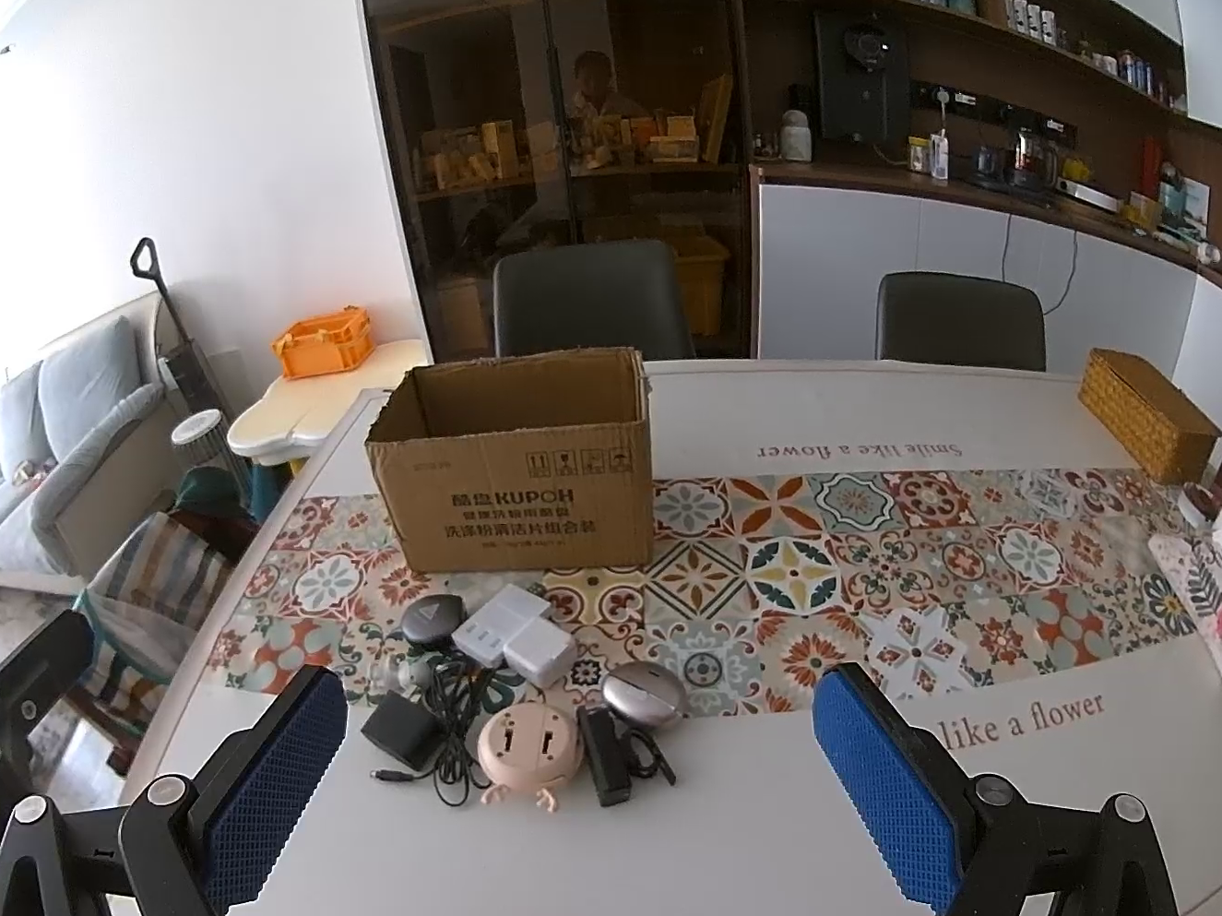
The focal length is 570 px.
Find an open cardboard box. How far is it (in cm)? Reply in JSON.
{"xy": [521, 473], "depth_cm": 45.2}
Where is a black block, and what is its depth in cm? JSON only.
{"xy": [606, 755], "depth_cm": 34.7}
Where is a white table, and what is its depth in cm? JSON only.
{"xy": [664, 907], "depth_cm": 28.3}
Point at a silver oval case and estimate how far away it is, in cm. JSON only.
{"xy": [646, 692], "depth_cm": 37.9}
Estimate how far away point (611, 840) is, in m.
0.32
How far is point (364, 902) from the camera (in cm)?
29.3
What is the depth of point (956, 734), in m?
0.33
